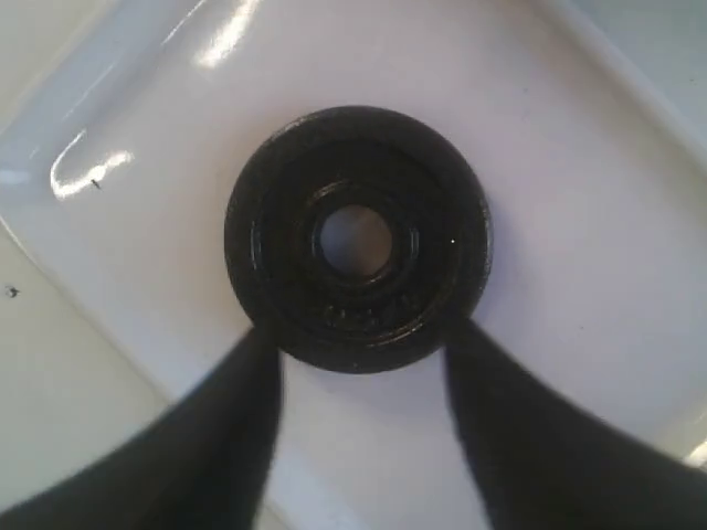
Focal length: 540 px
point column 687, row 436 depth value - 0.18 meters
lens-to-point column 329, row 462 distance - 0.20 meters
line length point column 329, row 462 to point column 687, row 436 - 0.12 meters
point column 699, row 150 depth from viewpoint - 0.18 meters
